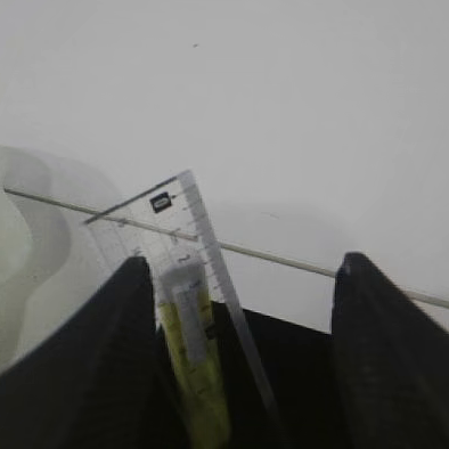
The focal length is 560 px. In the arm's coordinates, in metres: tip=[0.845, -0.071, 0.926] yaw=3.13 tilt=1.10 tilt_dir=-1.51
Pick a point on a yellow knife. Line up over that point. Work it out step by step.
Yellow knife: at (195, 370)
Spot straight below the gripper: (264, 363)
Offset right in the picture: about -0.022 m
Offset up in the picture: about 0.001 m
Picture right, in the arm's axes = (cos(yaw), sin(yaw)) = (cos(3.13), sin(3.13)) = (-1.000, 0.012)
Picture up, in the arm's axes = (-sin(yaw), cos(yaw)) = (-0.012, -1.000)
Move = offset right * picture right + offset up * picture up = -0.022 * (-1.000, 0.012) + 0.001 * (-0.012, -1.000) = (0.022, -0.001) m
New position = tip + move = (0.845, -0.071) + (0.022, -0.001) = (0.867, -0.072) m
Distance to move = sqrt(0.022^2 + (-0.001)^2) = 0.022 m
Already lined up (within 0.02 m)? 0.022 >= 0.02, so no
